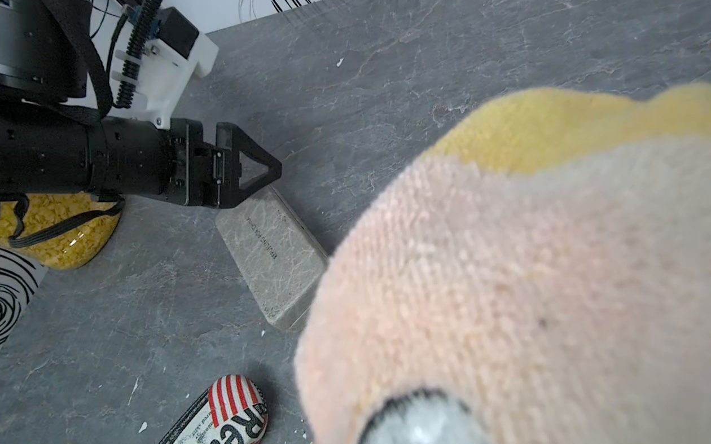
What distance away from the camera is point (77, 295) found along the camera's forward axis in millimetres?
557

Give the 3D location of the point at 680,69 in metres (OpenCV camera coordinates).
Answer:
(0.250, -0.110, 0.269)

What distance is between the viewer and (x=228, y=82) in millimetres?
626

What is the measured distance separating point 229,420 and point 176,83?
0.256 m

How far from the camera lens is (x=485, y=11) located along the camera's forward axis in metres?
0.408

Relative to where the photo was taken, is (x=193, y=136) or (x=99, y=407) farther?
(x=99, y=407)

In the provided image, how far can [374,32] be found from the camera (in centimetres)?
49.4

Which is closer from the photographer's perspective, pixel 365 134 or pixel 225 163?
pixel 225 163

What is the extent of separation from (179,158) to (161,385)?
0.721ft

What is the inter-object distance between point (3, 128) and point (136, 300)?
0.278 metres

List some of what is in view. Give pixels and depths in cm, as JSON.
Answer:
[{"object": "cloth", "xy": [572, 317], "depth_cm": 4.9}]

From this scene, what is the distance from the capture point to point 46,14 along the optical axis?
0.243m

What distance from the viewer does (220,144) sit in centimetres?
33.6

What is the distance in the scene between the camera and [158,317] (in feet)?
1.474

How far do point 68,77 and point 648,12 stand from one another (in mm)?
436

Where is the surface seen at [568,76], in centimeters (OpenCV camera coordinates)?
(18.8, -11.8, 31.8)

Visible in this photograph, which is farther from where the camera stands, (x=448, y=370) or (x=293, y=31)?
(x=293, y=31)

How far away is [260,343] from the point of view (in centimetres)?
35.7
